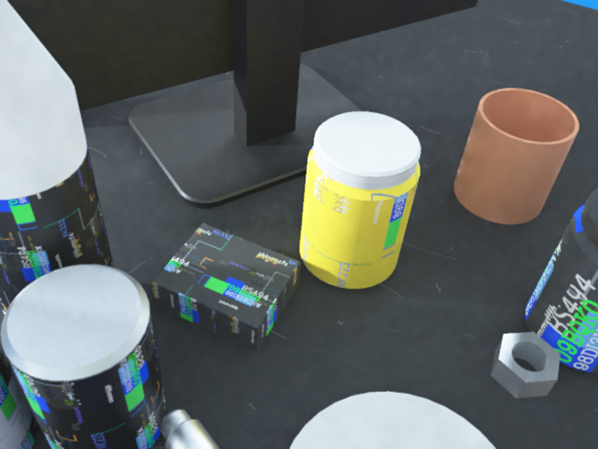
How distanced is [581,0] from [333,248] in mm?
1689

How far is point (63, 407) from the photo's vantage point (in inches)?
12.04

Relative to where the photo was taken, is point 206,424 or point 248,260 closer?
point 206,424

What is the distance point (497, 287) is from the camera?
0.490 metres

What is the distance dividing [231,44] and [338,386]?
0.997 ft

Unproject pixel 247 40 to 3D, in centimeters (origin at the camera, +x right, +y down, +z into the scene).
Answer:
(-4.3, -15.3, 50.8)

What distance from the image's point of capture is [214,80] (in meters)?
0.682

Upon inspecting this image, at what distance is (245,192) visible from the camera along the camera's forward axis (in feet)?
1.776

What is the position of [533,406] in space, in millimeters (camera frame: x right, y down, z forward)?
(158, 123, 415)

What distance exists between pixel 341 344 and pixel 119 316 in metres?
0.182

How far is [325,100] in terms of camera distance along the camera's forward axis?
2.130 feet

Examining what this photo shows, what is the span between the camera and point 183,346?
43.0 cm

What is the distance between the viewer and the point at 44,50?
0.303 meters

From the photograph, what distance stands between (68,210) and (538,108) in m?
0.408

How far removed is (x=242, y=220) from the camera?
1.724 ft

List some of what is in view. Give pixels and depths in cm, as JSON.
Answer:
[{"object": "monitor", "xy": [190, 50], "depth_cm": 51.5}, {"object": "can", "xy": [87, 358], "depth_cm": 29.3}, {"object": "jar", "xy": [358, 198], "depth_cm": 40.8}, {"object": "mug", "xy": [510, 163], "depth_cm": 50.1}]

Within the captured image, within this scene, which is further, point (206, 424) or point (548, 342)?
point (548, 342)
